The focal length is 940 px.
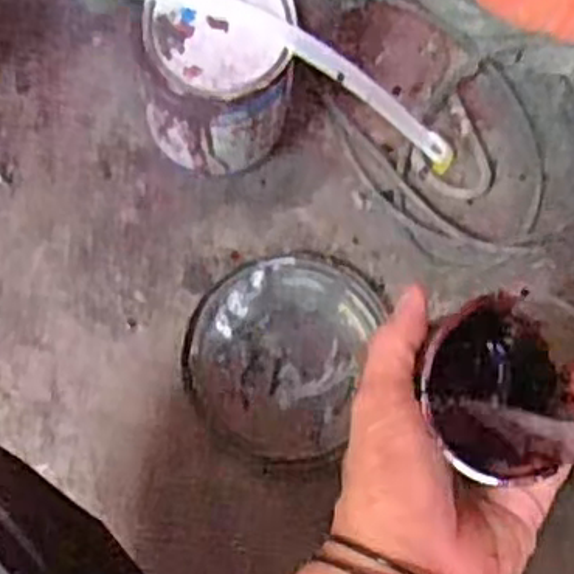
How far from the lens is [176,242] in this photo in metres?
0.683

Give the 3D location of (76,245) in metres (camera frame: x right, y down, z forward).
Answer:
(-0.152, -0.029, 0.678)

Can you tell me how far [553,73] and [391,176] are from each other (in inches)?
5.77

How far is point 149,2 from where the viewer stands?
22.69 inches

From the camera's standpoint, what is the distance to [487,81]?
72.0cm

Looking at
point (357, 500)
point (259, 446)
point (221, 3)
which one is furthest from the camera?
point (259, 446)

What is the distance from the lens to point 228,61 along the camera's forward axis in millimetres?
574

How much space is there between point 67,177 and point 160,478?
227mm

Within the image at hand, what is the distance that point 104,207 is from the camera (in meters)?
0.683

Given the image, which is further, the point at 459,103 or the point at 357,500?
the point at 459,103

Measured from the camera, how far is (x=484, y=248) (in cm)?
69.5

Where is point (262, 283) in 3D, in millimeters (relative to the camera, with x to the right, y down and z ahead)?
(-17, -2, 678)

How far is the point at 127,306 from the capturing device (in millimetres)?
674

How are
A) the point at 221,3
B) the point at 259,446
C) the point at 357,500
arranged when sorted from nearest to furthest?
1. the point at 357,500
2. the point at 221,3
3. the point at 259,446

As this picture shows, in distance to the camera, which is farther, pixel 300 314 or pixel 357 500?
pixel 300 314

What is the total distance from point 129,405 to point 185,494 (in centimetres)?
7.5

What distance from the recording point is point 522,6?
0.647m

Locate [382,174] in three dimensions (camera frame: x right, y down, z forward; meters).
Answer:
(0.071, -0.083, 0.706)

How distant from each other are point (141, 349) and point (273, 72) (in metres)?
0.219

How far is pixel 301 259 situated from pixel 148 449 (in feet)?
0.579

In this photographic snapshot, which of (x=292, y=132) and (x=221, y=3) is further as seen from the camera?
(x=292, y=132)

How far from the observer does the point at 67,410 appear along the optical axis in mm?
659

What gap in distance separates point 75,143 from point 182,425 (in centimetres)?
21.9
